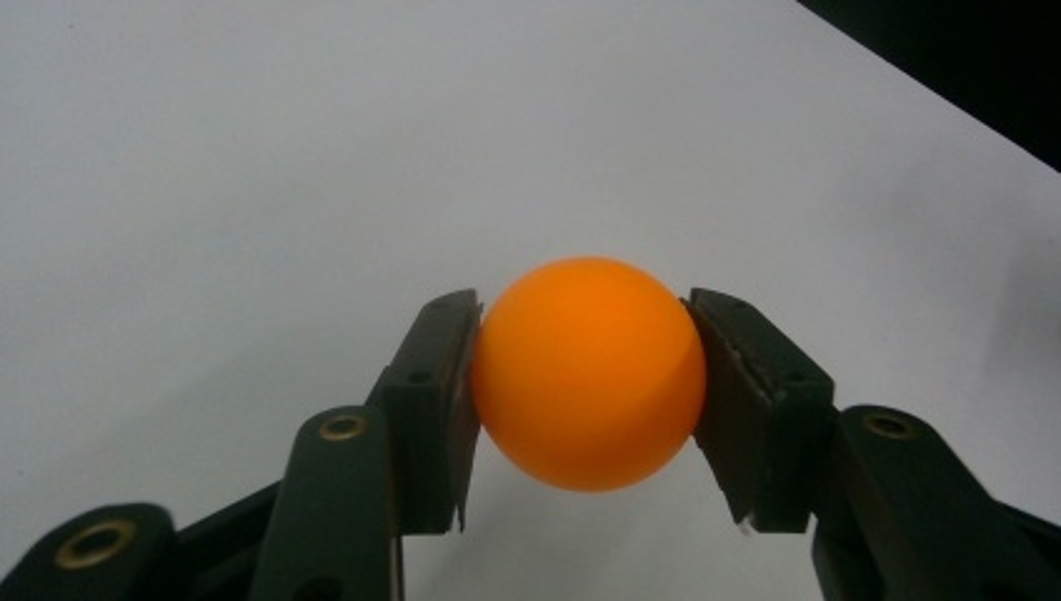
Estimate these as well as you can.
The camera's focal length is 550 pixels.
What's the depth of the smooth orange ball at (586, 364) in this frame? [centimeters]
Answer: Close to 6.8 cm.
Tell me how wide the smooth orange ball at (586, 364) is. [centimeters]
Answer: My estimate is 3.4 cm.
